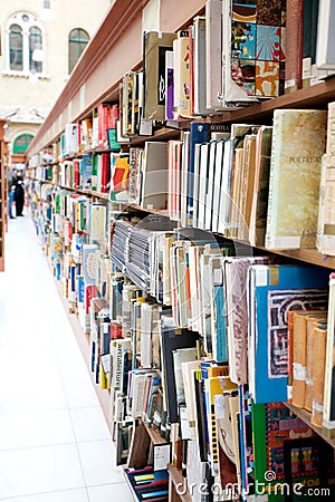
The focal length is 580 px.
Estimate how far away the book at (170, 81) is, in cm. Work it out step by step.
Opposite edges: (169, 50), (169, 120)
Physical span ≈ 25.2 cm
Span in the image = 120 − 50 = 70 px
Depth = focal length × physical span ÷ span in the image = 580 × 25.2 ÷ 70 = 208.8 cm
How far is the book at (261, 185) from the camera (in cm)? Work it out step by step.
Opposite edges: (264, 125), (256, 246)
Physical span ≈ 29.1 cm
Span in the image = √((264 − 256)² + (246 − 125)²) = 121 px
Depth = focal length × physical span ÷ span in the image = 580 × 29.1 ÷ 121 = 139.5 cm
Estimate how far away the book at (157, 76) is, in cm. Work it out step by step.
Opposite edges: (160, 31), (148, 119)
Physical span ≈ 33.4 cm
Span in the image = √((160 − 148)² + (119 − 31)²) = 89 px
Depth = focal length × physical span ÷ span in the image = 580 × 33.4 ÷ 89 = 217.7 cm
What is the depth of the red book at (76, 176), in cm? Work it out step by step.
Opposite edges: (76, 160), (76, 188)
Physical span ≈ 28.1 cm
Span in the image = 188 − 160 = 28 px
Depth = focal length × physical span ÷ span in the image = 580 × 28.1 ÷ 28 = 582.1 cm
